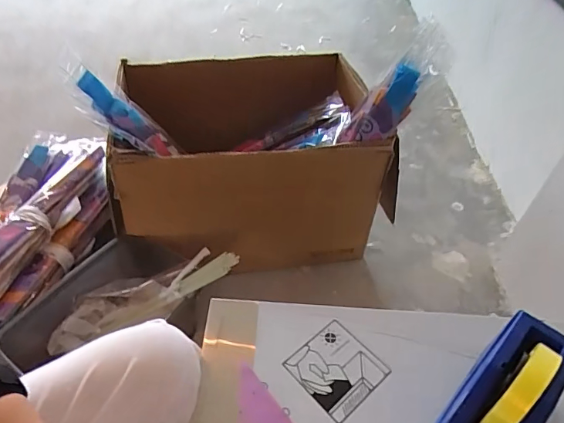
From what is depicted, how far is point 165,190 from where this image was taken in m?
0.948

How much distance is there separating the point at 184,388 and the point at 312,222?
62.2cm

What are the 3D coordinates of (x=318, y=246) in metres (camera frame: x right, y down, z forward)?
(0.092, 0.089, 1.127)

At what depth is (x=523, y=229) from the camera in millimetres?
1122

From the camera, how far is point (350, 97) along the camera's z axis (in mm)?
1146

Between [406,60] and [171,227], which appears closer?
[406,60]

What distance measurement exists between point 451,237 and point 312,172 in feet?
2.143

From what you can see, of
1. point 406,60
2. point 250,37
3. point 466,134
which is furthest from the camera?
point 250,37

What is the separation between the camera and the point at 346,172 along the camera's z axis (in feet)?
2.994

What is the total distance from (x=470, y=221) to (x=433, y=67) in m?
0.603

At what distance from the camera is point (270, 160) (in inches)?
35.17

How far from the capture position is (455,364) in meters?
0.534

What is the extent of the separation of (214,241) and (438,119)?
39.18 inches

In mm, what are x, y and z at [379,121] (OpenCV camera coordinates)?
(201, -187, 927)

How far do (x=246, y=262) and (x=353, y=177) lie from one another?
1.234ft

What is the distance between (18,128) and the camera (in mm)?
1672

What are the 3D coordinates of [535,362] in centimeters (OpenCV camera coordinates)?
(22.7, 13.5, 40.8)

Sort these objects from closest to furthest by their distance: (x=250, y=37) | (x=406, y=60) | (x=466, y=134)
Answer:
1. (x=406, y=60)
2. (x=466, y=134)
3. (x=250, y=37)

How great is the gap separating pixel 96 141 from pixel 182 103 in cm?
27.0

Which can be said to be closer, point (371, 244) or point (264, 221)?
point (264, 221)

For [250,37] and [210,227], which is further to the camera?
[250,37]

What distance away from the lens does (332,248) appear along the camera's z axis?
1.148 metres

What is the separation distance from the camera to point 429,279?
1.215 metres
